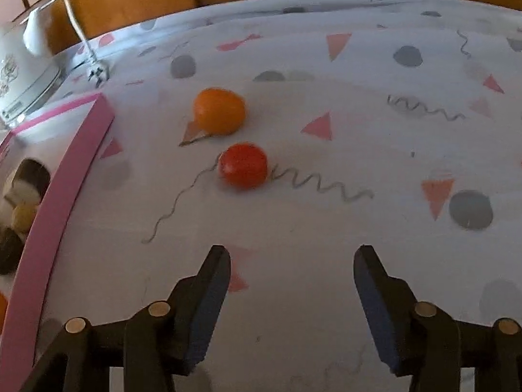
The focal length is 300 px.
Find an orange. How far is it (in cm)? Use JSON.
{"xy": [219, 109], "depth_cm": 20.3}
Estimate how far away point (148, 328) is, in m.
0.064
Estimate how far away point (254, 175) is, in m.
0.177
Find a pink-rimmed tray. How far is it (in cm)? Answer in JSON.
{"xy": [63, 135], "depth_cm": 25.6}
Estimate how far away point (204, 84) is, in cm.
27.0
